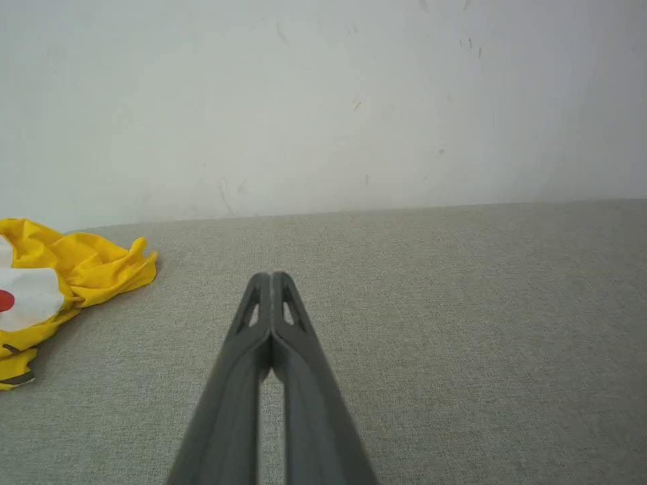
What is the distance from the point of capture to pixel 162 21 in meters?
0.433

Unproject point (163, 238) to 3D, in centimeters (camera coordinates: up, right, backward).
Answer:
(0.5, -21.2, -42.1)

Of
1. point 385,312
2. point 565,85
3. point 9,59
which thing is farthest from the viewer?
point 565,85

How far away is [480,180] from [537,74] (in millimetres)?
188

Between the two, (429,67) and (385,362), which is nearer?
(385,362)

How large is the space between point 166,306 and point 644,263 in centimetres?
50.7

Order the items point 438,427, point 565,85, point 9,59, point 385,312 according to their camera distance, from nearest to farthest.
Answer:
point 438,427 < point 385,312 < point 9,59 < point 565,85

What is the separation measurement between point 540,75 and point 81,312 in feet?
2.345

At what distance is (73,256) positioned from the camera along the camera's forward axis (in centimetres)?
30.6

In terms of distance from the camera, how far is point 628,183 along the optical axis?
0.698m

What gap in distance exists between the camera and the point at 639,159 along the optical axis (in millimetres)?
669

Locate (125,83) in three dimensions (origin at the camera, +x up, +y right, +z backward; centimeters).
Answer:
(24.5, -30.2, -46.8)

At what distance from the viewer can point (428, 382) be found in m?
0.252

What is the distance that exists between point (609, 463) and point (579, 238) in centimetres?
28.7

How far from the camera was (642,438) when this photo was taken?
23.1 centimetres

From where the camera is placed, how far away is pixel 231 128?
53.2 centimetres

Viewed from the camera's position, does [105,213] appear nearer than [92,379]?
No

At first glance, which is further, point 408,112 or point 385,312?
point 408,112

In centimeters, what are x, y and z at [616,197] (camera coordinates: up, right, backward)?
(9.1, 58.4, -71.3)

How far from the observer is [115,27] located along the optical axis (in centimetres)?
42.6

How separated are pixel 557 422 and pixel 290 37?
520 mm

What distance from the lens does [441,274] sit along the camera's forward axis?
35.4cm

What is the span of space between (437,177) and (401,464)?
51.9 cm
